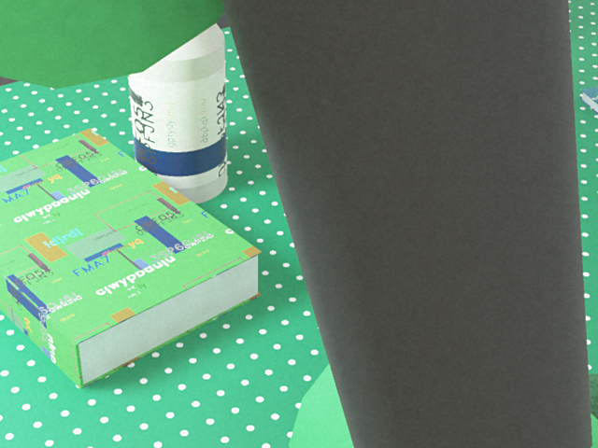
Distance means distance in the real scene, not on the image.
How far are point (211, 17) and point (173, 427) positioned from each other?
374 millimetres

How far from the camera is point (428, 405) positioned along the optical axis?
12.41 inches

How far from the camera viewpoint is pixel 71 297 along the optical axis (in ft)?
2.17

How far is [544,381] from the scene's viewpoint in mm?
318

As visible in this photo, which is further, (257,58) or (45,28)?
(45,28)

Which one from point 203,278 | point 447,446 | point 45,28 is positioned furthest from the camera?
point 203,278

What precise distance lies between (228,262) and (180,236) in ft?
0.14

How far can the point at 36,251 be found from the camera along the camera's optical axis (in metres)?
0.70

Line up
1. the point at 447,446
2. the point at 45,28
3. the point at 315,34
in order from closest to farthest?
the point at 315,34 → the point at 45,28 → the point at 447,446

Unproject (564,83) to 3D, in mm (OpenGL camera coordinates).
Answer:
(65, 34, -268)

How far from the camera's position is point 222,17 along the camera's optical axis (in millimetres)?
1961

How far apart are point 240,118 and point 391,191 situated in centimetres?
66.3

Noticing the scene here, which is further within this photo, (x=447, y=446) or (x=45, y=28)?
(x=447, y=446)

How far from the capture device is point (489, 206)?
0.27m

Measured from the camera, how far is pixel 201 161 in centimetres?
79.1

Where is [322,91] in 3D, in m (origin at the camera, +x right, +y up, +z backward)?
(0.005, 0.030, -0.245)

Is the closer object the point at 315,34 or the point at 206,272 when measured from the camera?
the point at 315,34

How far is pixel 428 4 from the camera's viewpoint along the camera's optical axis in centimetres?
22.7

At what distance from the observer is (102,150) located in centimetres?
80.0

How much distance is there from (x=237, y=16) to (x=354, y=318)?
94 millimetres

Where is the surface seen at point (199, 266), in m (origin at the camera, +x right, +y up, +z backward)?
(-0.062, -0.027, -0.690)

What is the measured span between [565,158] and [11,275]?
0.47 m

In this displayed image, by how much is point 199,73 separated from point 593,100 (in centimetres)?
36.6
